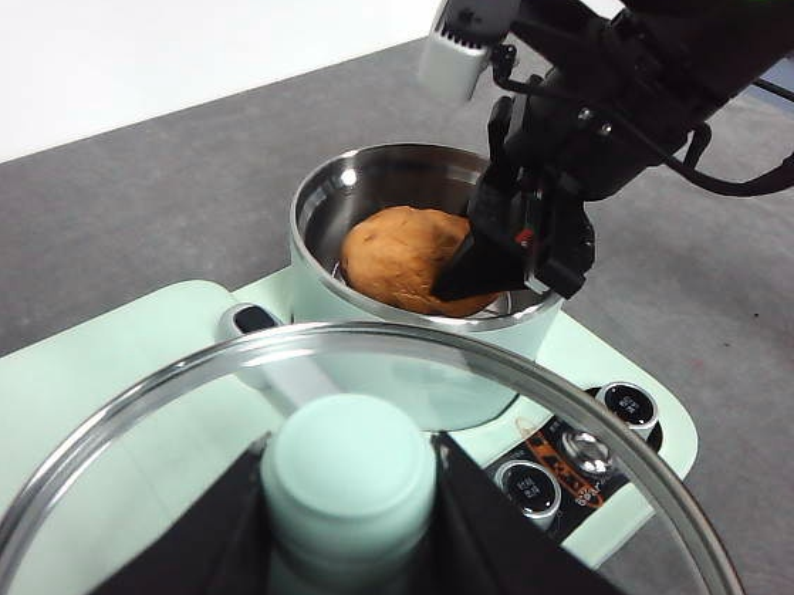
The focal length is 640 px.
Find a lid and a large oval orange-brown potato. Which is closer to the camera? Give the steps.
Lid: at (370, 487), depth ≈ 10.2 cm
Large oval orange-brown potato: at (394, 253), depth ≈ 34.2 cm
Compare the depths: 10.2 < 34.2
Closer: lid
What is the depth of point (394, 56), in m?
0.82
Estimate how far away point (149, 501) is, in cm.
28.5
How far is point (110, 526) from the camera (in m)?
0.28
